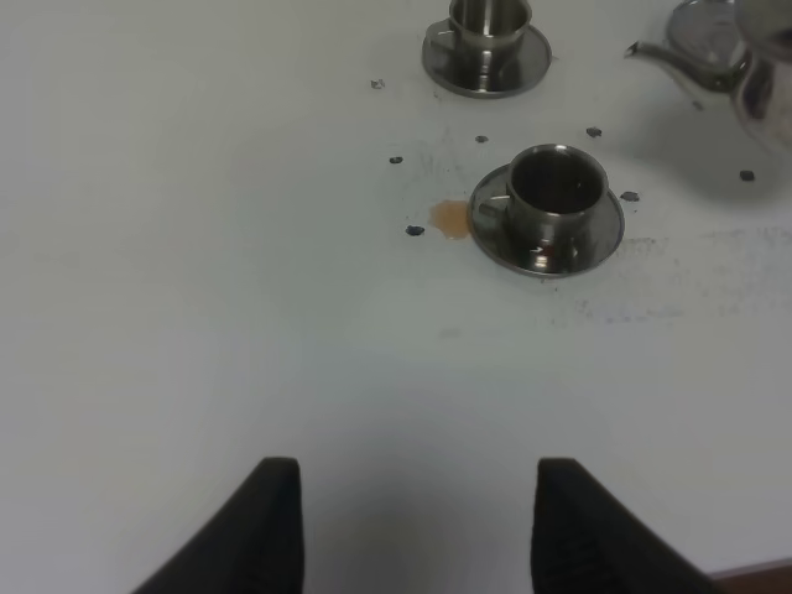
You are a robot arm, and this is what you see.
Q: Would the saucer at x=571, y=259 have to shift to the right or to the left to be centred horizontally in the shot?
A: Left.
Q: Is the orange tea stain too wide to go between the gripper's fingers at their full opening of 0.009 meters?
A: Yes.
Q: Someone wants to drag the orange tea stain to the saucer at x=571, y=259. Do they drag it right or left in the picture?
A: Right.
